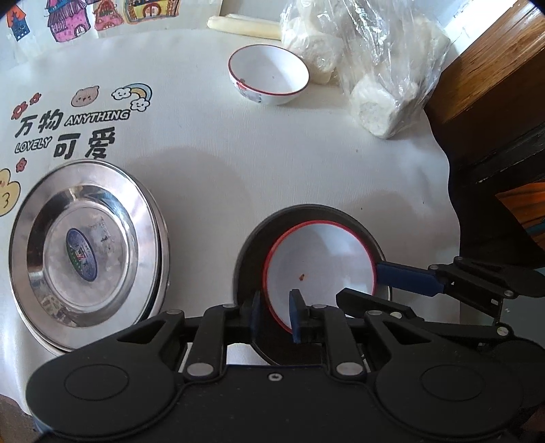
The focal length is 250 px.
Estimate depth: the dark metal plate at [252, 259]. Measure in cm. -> Around 16.1 cm.
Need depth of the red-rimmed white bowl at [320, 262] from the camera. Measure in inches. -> Around 7.3 in.
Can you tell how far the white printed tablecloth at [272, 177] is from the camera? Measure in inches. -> Around 9.4 in.
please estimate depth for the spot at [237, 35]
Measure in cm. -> Around 27.1 cm.
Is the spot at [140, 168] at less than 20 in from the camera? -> Yes.
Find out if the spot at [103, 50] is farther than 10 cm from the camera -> Yes.
